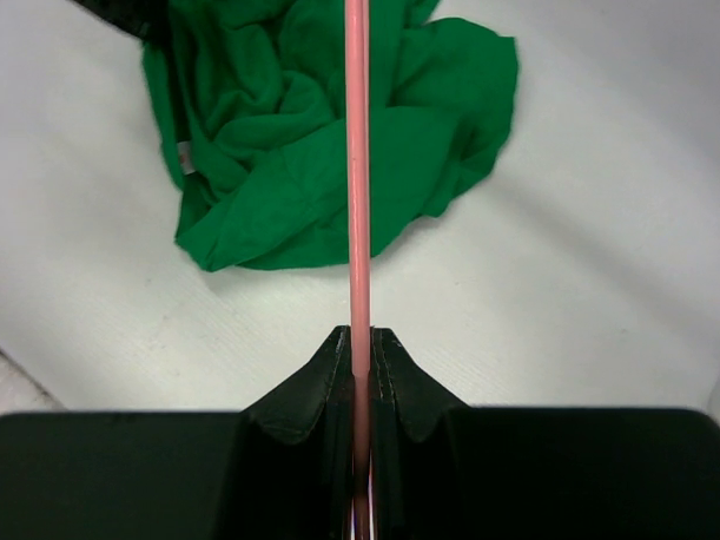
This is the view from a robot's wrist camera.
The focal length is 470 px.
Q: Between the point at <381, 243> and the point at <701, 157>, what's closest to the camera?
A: The point at <381, 243>.
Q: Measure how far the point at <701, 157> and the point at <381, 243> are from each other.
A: About 32.6 centimeters.
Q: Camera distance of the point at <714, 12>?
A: About 46.3 centimeters.
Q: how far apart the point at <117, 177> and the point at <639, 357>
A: About 48.9 centimeters.
